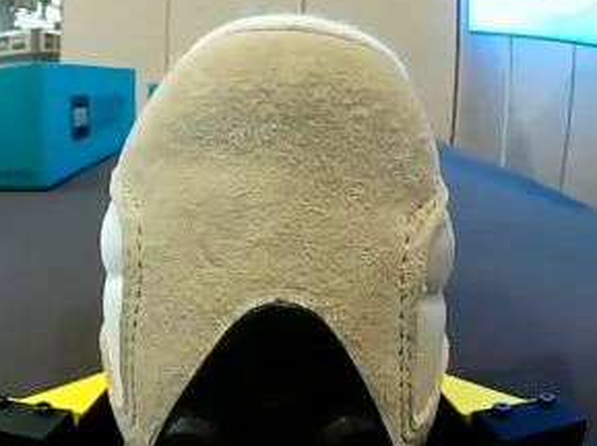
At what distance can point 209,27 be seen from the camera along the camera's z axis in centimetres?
220.5

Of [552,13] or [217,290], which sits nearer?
[217,290]

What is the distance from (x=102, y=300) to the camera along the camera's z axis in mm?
216

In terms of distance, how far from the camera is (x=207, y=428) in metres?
0.069

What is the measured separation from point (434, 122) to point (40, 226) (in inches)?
84.86

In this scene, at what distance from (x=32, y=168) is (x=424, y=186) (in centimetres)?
45.1

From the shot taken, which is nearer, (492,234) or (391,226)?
(391,226)

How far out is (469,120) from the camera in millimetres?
2168

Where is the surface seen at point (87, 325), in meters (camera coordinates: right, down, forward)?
(-0.102, 0.051, 0.192)

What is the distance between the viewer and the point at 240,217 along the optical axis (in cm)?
8.6

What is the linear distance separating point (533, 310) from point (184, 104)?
8.68 inches

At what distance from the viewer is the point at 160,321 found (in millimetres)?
84

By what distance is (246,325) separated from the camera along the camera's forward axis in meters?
0.081

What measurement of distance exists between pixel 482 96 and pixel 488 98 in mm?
37

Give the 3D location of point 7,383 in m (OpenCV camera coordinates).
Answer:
(-0.117, 0.067, 0.140)

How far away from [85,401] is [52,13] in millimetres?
6789

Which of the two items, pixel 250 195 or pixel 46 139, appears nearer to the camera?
pixel 250 195

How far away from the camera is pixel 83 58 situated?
7.773ft

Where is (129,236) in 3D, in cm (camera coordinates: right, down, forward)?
(-3.5, 0.3, 8.6)

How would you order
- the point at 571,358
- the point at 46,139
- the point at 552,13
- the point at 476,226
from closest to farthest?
1. the point at 571,358
2. the point at 476,226
3. the point at 46,139
4. the point at 552,13

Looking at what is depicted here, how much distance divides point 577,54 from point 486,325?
263.9 centimetres

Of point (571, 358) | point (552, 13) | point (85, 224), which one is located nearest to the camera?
point (571, 358)

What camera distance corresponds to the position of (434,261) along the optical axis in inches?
3.66
